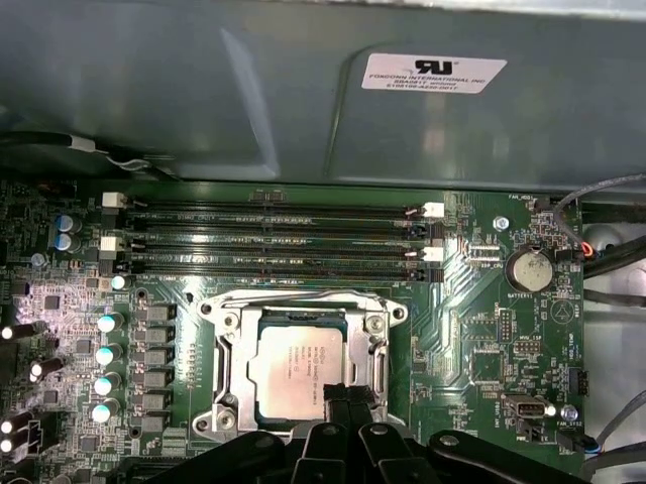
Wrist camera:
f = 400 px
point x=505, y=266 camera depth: 20.2cm.
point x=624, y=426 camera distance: 21.2cm.
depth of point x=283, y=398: 18.6cm.
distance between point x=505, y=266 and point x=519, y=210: 3.0cm.
